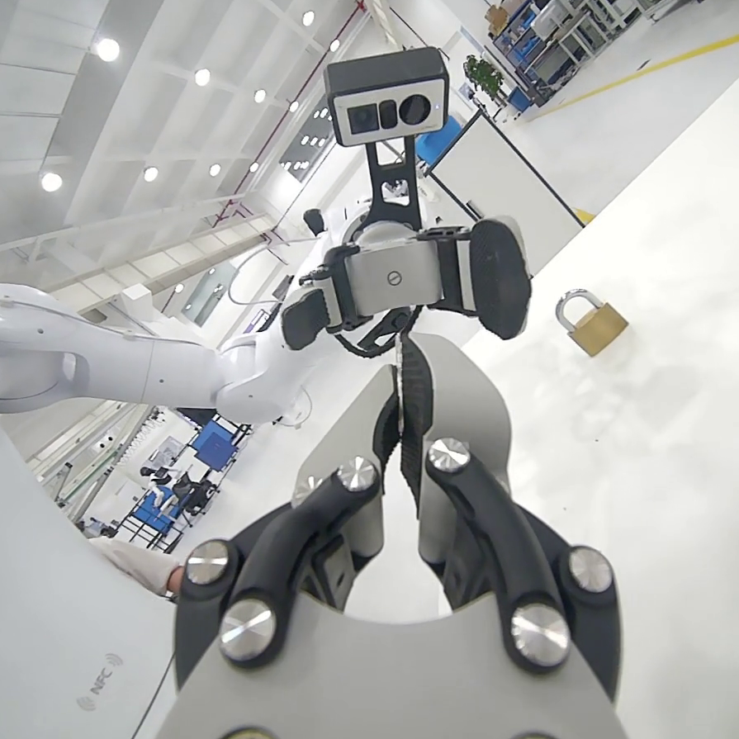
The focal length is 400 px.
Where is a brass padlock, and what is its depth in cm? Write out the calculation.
Pixel: (602, 323)
Opposite edges: (570, 337), (603, 302)
Apparent span = √((603 - 570)² + (337 - 302)²) = 48 px
Physical span ≈ 4.1 cm
Distance = focal length × physical span / apparent span = 400 × 4.1 / 48 = 34.2 cm
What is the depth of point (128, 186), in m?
4.156
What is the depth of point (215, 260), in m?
5.566
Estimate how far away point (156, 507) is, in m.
4.591
